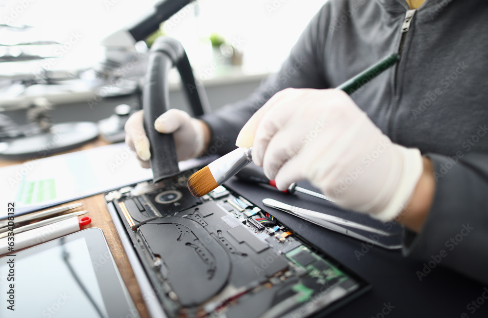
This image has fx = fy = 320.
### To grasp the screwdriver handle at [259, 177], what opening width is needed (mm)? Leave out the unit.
15

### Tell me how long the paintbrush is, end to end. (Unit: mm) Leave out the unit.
208

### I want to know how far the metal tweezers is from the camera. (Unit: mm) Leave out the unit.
253

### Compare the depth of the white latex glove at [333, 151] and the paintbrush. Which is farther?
paintbrush

